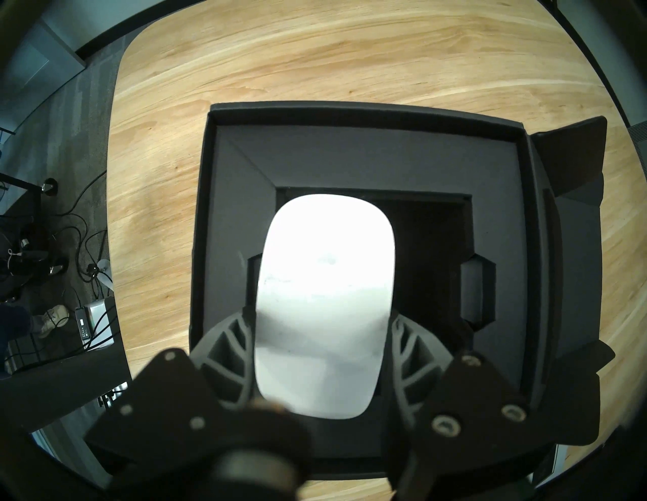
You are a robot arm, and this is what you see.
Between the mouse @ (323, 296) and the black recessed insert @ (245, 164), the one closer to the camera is the mouse.
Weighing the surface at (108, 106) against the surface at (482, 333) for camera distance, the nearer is the surface at (482, 333).
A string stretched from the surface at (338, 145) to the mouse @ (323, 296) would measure 9.6 centimeters.
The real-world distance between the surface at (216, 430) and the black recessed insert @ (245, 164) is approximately 13.6 centimeters.
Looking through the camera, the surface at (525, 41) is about 32.8 centimeters away.
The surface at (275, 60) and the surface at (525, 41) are 45.8 centimeters apart.
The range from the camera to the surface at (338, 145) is 14.9 centimeters.
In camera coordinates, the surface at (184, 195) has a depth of 29.2 centimeters.
